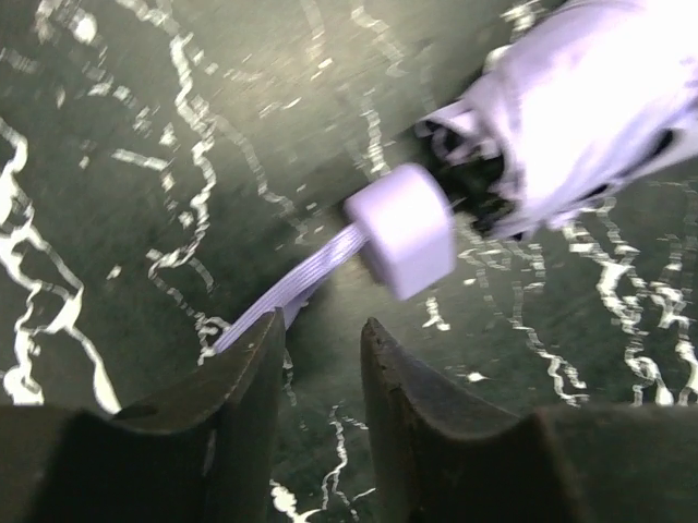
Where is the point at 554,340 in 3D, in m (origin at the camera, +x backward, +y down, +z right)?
(-0.210, 0.035, 0.090)

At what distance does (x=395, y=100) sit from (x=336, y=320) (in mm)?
87

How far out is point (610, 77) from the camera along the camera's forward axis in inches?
5.48

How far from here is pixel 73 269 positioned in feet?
0.536

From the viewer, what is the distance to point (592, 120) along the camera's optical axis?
5.53 inches

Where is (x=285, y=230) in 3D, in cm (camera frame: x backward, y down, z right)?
(-17.7, -1.2, -2.4)

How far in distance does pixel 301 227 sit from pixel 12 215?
100 mm

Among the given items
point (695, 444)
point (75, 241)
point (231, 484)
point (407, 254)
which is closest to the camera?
point (695, 444)

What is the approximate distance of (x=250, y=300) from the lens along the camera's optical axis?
179 millimetres

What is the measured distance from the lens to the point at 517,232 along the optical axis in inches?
6.71

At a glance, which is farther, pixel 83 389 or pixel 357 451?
pixel 357 451

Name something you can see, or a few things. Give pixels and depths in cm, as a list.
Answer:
- umbrella (625, 98): 14.0 cm

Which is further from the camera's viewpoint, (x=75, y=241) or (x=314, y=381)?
(x=314, y=381)

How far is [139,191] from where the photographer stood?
16.3 cm

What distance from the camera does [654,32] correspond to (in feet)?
0.451

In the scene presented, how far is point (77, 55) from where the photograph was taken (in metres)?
0.151

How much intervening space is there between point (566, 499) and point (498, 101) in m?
0.136

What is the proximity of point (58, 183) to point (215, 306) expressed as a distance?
69 millimetres
